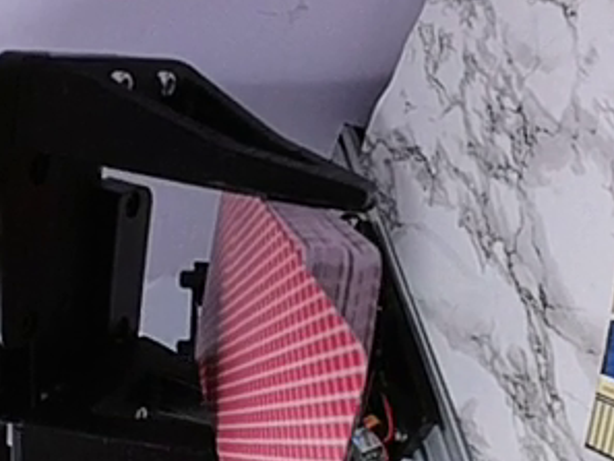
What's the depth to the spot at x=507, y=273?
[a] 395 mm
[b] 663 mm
[a]

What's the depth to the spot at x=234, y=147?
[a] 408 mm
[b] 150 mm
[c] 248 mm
[b]

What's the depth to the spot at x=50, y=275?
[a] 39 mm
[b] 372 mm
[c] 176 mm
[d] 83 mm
[c]

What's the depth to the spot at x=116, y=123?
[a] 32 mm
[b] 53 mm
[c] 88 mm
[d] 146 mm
[d]

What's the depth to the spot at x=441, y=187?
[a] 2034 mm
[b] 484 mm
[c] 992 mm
[b]

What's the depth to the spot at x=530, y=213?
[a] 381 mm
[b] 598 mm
[a]

